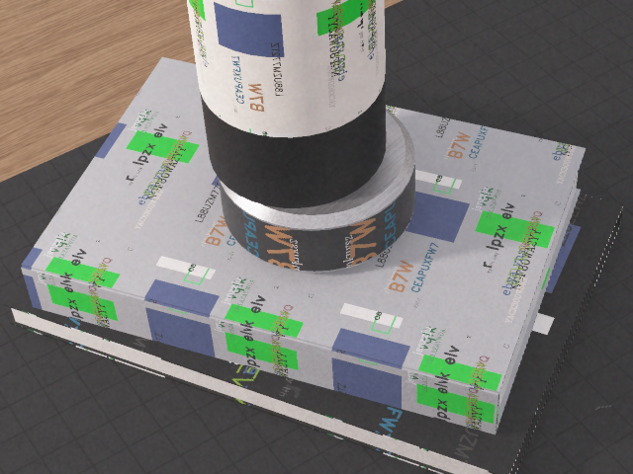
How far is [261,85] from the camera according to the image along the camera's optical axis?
53.4cm

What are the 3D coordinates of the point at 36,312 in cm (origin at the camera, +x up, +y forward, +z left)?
(-3.4, 63.3, 12.5)

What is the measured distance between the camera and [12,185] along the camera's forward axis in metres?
0.71

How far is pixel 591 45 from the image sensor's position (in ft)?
2.49

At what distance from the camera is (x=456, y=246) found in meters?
0.61

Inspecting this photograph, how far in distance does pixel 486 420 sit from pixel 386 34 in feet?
0.91

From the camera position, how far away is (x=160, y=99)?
2.244 feet

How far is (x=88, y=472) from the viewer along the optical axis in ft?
1.94

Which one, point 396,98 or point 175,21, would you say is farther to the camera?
point 175,21

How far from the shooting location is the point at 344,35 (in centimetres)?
52.4

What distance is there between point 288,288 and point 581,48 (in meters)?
0.25

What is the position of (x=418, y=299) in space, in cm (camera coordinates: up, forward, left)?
(-2.6, 59.1, -4.3)

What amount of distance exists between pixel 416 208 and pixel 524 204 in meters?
0.05

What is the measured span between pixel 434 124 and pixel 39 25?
4.423ft

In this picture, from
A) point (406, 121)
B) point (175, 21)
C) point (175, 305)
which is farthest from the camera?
point (175, 21)

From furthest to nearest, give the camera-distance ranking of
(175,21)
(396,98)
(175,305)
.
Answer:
1. (175,21)
2. (396,98)
3. (175,305)

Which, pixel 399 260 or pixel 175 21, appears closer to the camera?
pixel 399 260

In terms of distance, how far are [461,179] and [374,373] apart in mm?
110

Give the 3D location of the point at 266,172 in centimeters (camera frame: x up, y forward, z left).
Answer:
(2.6, 56.8, 2.0)

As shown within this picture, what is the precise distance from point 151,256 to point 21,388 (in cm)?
8.3

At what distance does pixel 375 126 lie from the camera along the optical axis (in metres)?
0.57

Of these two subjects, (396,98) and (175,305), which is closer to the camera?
(175,305)

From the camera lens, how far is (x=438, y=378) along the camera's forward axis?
56.4 cm
